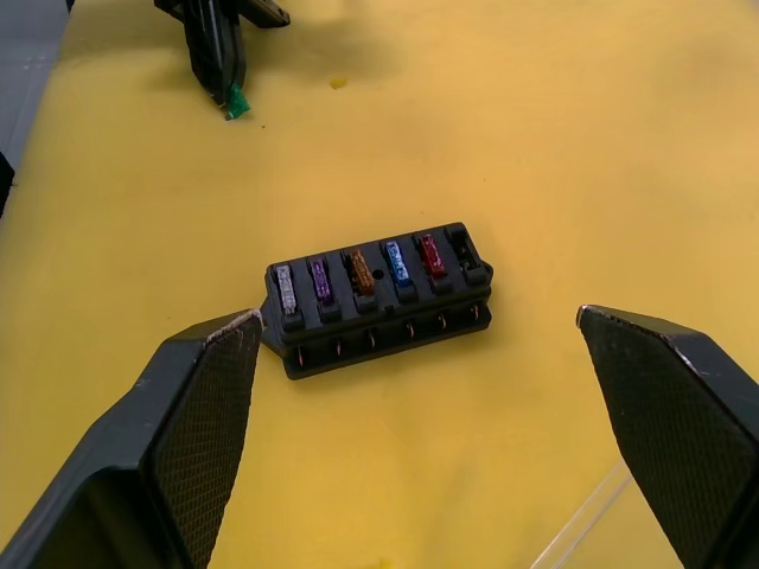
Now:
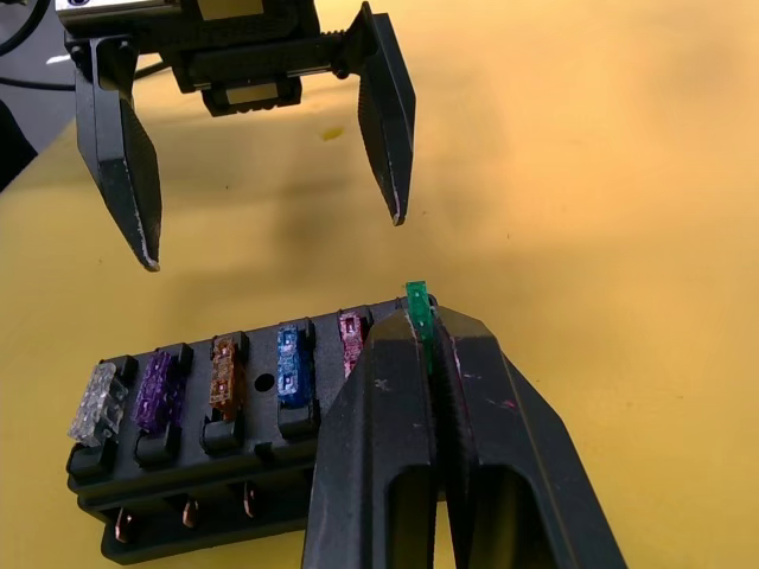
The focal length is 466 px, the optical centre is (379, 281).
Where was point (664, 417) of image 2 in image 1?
[545, 295]
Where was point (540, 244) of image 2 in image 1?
[479, 190]
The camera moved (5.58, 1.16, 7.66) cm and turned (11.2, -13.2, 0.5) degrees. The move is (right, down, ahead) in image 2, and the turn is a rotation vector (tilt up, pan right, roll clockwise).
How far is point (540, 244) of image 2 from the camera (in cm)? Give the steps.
Same point in image 1: (479, 190)
Lens distortion: small
With the camera's turn undone = (479, 190) rotated by (-11.2, 13.2, -0.5) degrees = (596, 278)
Parallax in x = 596 - 540 = 56 px
Pixels from centre = 596 - 379 = 217 px
Depth = (focal length * move right - pixels from centre * move ahead) / parallax = (466 * 5.58 - 217 * 7.66) / 56 = (2600.28 - 1662.22) / 56 = 938.06 / 56 = 16.8 cm
